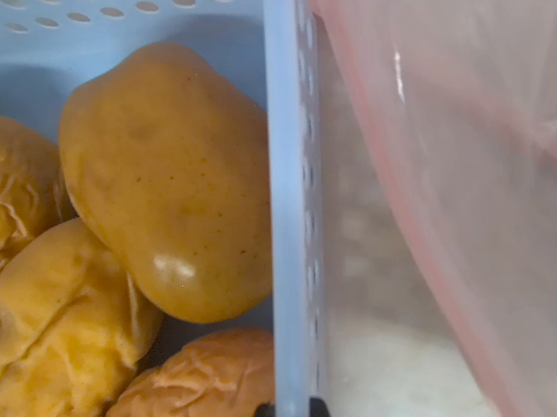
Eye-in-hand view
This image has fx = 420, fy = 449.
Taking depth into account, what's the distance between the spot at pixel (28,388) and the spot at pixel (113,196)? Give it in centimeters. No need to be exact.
~6 centimeters
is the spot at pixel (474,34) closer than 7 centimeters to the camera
No
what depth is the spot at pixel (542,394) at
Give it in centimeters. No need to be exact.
Estimated at 14 centimeters.
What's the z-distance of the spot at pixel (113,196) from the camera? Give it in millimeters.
120 millimeters.
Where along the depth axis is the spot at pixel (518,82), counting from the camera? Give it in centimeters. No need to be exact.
Maybe 14 centimeters.
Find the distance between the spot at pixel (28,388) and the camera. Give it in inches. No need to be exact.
About 5 inches from the camera.
